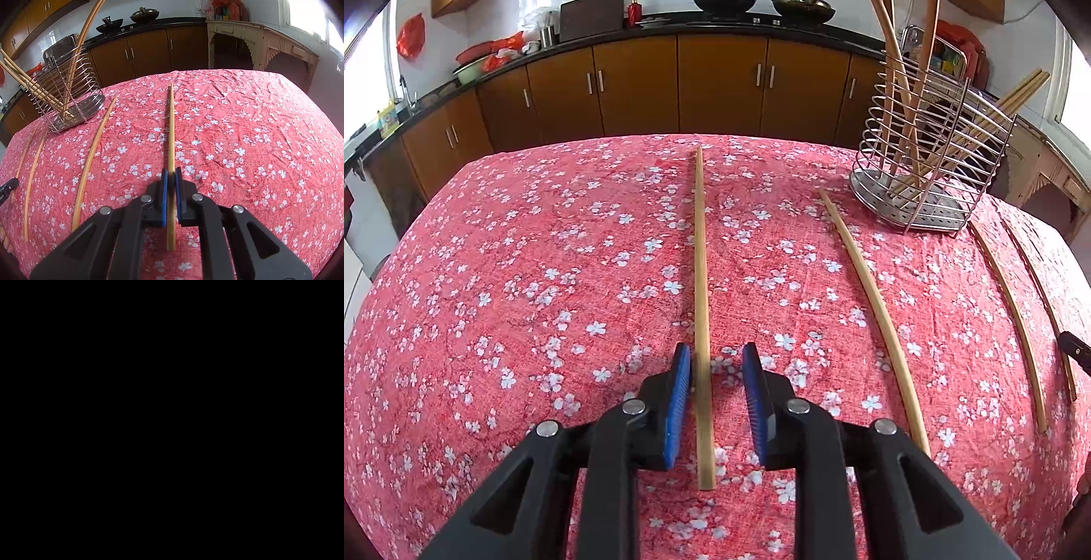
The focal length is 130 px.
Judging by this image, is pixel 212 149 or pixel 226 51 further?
pixel 226 51

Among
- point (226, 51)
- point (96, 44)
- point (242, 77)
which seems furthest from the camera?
point (226, 51)

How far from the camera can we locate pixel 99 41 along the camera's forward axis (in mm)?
839

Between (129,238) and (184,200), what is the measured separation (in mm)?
41

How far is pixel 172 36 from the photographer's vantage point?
3.177 ft

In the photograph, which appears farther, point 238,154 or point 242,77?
point 242,77

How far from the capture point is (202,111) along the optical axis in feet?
0.642

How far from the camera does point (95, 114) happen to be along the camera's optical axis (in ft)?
0.722

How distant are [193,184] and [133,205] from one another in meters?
0.048

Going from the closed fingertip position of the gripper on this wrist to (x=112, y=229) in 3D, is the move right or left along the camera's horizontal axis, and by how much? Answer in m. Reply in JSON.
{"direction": "left", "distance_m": 0.033}

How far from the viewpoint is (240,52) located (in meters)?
1.123

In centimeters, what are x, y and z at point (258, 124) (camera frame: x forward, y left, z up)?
(16.7, -13.2, 2.4)

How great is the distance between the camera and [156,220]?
0.061 meters

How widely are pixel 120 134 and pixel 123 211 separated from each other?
0.130m

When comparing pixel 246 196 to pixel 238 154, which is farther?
pixel 238 154

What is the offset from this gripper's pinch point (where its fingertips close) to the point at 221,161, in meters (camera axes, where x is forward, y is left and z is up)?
(0.007, -0.053, 0.014)

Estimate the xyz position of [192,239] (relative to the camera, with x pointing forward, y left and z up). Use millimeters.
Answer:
(89, -18, -84)

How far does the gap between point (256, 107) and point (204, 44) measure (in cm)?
128.4

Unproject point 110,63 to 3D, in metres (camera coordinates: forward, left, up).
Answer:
(1.043, 0.613, 0.764)

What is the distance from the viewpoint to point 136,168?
0.459 ft

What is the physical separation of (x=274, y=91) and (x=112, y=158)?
0.364 m

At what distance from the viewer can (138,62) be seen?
44.29 inches

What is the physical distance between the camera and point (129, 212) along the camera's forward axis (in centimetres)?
6.2

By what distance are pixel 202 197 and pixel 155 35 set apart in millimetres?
1339

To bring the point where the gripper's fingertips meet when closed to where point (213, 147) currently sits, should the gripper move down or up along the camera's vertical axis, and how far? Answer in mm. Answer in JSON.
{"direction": "up", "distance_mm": 28}

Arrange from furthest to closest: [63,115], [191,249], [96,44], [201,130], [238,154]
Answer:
[96,44], [63,115], [201,130], [238,154], [191,249]

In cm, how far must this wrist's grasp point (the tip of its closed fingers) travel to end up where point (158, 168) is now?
1.8
